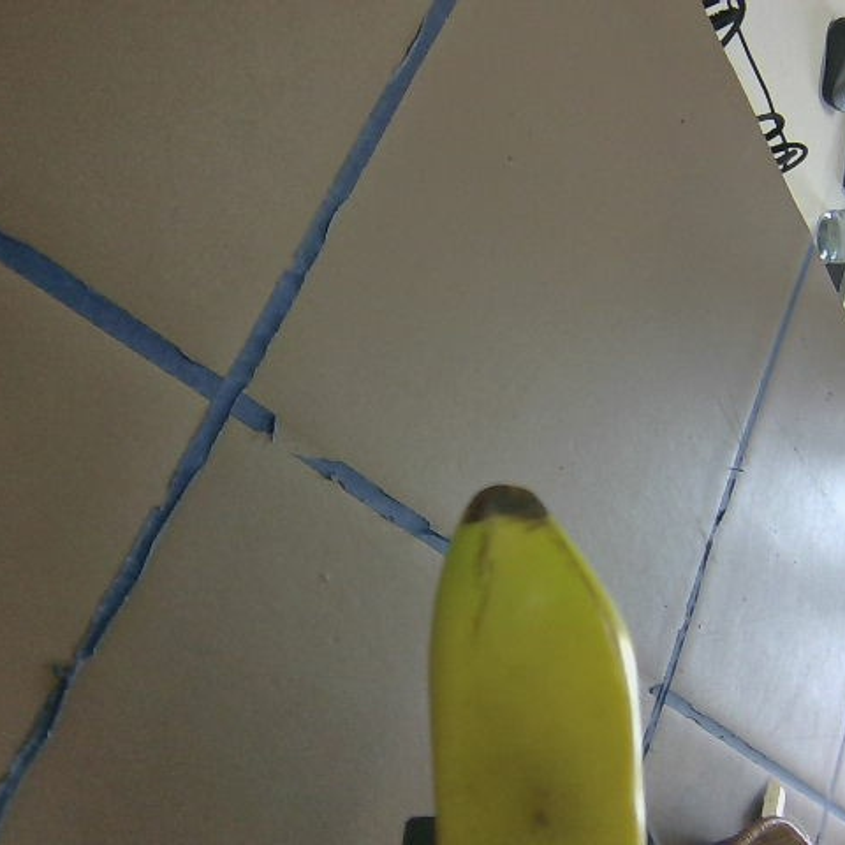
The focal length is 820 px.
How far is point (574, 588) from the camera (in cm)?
14.8
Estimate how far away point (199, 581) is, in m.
0.309
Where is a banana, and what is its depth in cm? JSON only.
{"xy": [534, 703], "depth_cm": 13.9}
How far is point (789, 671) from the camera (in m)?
0.731
